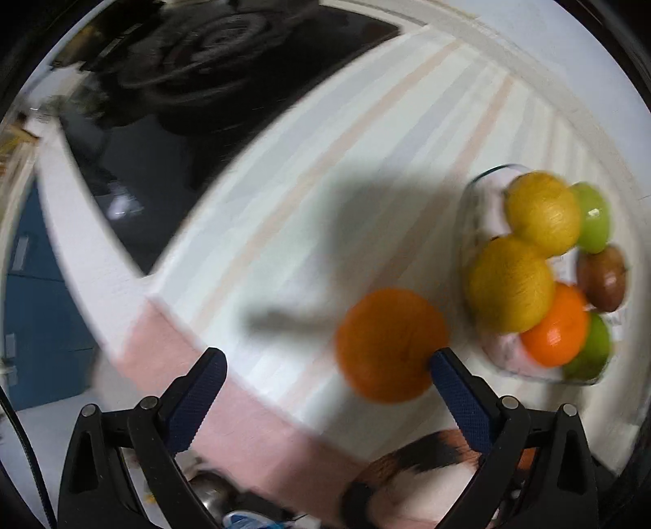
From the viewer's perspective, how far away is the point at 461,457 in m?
0.152

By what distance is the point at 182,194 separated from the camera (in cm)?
17.6

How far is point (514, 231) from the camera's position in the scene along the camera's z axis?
137 mm

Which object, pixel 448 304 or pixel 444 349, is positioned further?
pixel 448 304

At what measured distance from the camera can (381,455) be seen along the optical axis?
0.156 m

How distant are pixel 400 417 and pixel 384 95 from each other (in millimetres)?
273

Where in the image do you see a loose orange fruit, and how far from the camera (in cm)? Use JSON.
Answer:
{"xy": [386, 346], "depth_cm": 11.5}

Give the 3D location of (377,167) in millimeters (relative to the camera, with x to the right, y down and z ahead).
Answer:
(38, -84, 176)

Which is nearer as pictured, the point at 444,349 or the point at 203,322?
the point at 444,349

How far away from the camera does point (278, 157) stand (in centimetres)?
17.9

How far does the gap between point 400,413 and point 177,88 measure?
38.0 cm

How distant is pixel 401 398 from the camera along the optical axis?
0.119 metres

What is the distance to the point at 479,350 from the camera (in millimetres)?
161

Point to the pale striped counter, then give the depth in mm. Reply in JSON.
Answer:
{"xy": [309, 210], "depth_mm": 174}

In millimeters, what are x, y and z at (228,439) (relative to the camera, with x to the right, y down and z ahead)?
(-80, 132, 160)

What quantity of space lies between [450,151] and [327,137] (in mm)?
106

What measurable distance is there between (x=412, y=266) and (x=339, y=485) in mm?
188

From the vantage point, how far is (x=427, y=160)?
17.6 centimetres
